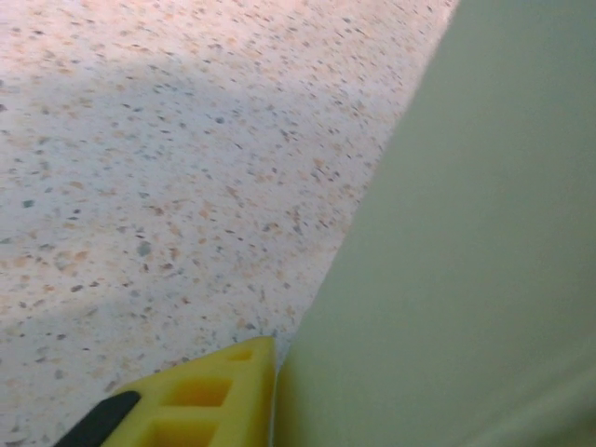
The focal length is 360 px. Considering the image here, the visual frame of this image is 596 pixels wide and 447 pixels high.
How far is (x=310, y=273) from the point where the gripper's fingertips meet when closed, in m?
0.042

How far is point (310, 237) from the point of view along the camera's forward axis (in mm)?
138

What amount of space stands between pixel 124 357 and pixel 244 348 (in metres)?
0.046

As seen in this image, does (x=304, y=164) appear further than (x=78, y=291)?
Yes

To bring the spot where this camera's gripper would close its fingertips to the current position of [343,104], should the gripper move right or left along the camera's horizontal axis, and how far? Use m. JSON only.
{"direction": "right", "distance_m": 0.021}

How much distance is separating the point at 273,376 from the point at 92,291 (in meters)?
0.063

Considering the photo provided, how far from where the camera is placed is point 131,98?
5.66 inches

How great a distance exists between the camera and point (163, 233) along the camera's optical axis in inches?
4.87

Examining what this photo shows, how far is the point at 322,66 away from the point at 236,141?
69mm

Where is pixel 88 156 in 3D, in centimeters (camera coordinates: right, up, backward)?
(-7.5, 2.4, -12.8)

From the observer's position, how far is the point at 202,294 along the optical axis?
0.118m

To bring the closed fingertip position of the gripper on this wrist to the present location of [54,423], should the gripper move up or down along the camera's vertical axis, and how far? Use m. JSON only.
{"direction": "down", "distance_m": 0.018}

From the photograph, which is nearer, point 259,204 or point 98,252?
point 98,252

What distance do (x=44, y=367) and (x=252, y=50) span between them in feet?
0.499

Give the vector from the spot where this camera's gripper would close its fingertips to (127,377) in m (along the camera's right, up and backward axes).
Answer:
(-0.050, -0.010, -0.009)

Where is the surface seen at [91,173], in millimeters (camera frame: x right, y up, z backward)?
(-72, 17, -126)

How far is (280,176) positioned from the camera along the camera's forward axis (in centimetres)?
14.7

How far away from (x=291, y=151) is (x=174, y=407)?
11.4 cm

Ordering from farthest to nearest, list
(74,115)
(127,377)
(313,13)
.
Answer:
1. (313,13)
2. (74,115)
3. (127,377)

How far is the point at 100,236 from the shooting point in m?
0.117

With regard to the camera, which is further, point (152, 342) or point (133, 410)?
point (152, 342)

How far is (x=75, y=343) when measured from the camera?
103 millimetres

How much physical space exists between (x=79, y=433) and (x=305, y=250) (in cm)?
9.2

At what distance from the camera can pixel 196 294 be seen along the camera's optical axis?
0.118 meters

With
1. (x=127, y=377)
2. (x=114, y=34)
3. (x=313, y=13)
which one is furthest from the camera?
(x=313, y=13)

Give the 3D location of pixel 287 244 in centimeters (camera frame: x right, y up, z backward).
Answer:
(-0.4, -0.8, -13.5)

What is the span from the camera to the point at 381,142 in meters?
0.171
